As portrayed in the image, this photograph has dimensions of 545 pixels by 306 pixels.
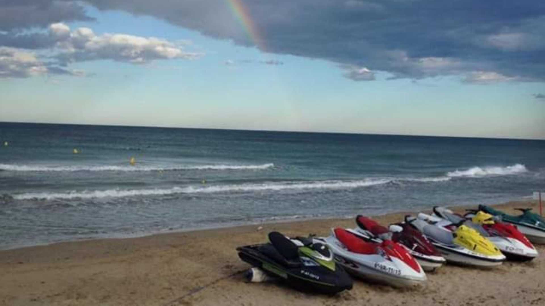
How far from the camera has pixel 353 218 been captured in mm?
15828

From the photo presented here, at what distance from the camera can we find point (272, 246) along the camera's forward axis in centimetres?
822

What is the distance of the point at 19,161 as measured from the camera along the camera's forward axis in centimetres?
3628

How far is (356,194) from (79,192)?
37.9ft

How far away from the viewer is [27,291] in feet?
25.2

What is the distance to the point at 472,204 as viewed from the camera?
20906 millimetres

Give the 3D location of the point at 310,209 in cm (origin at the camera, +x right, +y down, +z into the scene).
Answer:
(131, 195, 1820)

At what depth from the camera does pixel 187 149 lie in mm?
59625

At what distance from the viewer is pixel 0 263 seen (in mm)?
9688

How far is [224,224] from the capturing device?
14875 millimetres

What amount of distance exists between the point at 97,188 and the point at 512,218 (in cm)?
1631

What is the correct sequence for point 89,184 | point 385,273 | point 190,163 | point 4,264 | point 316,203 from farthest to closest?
point 190,163 > point 89,184 > point 316,203 > point 4,264 > point 385,273

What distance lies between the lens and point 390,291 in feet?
26.3

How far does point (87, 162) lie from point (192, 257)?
28.2 metres

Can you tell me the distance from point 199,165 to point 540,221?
91.5ft

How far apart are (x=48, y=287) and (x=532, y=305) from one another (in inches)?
280

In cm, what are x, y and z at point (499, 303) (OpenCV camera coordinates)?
(331, 220, 766)

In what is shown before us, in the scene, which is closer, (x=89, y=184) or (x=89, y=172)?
(x=89, y=184)

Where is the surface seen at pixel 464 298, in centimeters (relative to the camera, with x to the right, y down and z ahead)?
(287, 217, 786)

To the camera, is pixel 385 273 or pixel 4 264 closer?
pixel 385 273

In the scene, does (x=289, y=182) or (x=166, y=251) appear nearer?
(x=166, y=251)

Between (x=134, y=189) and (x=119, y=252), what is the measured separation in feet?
37.9

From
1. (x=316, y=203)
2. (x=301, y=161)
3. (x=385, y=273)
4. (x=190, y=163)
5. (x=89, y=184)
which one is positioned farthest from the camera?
(x=301, y=161)
